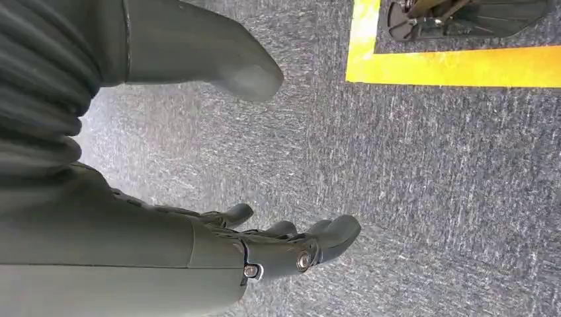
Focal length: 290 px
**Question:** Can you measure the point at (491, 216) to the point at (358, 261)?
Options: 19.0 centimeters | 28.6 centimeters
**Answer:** 28.6 centimeters

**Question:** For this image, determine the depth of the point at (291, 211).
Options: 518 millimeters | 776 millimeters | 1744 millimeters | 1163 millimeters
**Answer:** 776 millimeters

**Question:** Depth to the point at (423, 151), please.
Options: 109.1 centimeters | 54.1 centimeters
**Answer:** 54.1 centimeters

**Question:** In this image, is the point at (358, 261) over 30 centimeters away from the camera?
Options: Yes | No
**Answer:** Yes

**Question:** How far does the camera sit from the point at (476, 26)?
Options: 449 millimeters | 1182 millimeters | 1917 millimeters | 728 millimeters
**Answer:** 449 millimeters

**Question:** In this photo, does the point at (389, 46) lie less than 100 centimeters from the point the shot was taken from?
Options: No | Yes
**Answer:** Yes

